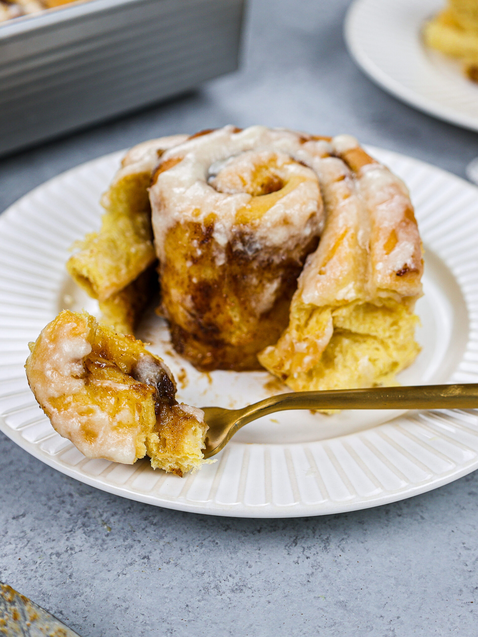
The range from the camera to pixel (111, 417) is 30.5 centimetres.
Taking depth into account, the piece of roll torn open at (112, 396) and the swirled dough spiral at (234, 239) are 7.4 centimetres apart.
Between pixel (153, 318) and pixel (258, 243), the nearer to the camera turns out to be pixel (258, 243).
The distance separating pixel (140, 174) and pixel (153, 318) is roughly 6.1 centimetres.
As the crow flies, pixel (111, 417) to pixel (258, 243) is 8.4 centimetres.
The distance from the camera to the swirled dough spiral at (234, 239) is 34.7 centimetres.
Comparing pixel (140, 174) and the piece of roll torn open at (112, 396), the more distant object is pixel (140, 174).
